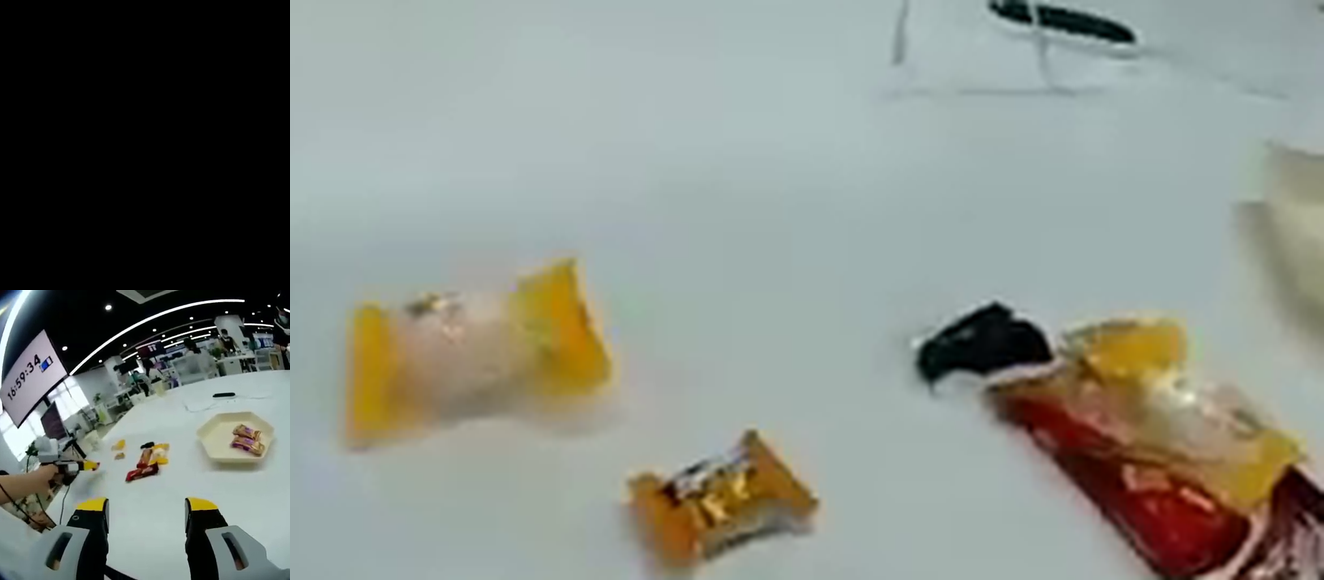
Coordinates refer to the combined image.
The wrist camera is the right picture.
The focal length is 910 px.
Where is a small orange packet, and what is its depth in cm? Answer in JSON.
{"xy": [725, 495], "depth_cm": 21.5}
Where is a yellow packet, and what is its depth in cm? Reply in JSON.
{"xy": [473, 350], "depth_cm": 23.8}
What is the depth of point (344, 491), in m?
0.215
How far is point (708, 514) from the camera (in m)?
0.211
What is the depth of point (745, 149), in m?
0.387
